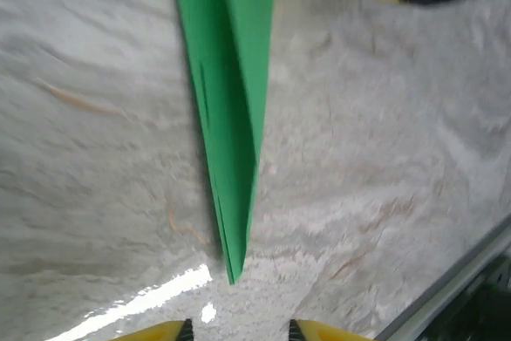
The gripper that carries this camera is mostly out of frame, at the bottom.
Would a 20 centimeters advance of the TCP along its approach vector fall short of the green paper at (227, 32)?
no
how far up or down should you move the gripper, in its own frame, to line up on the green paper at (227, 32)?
up 7.7 centimeters
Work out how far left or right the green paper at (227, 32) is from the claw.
left 0.6 centimeters
